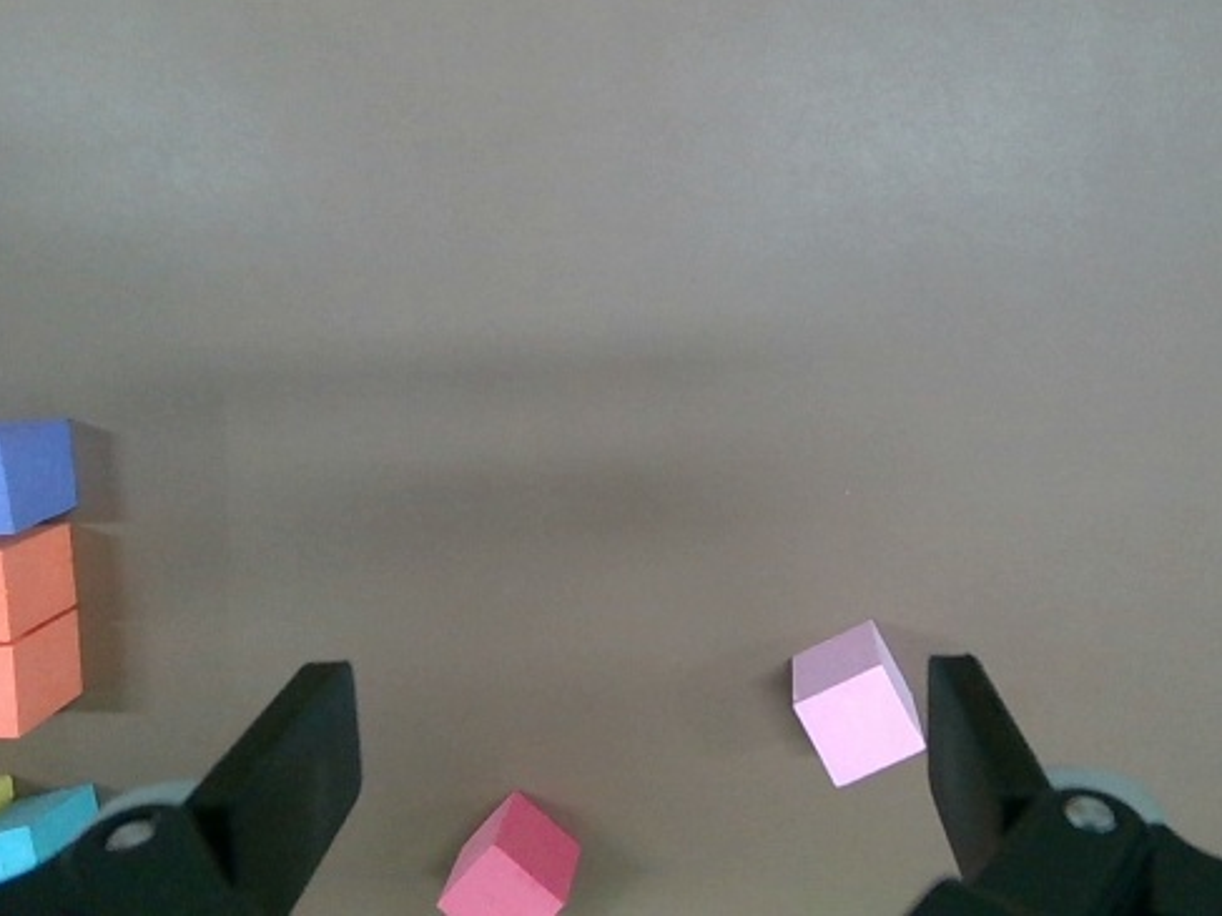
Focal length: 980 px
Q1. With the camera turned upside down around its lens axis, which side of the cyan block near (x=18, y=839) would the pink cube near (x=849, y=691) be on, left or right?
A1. left

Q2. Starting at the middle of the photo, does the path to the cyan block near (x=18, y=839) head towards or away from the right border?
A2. away from

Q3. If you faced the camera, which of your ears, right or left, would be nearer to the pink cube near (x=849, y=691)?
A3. left

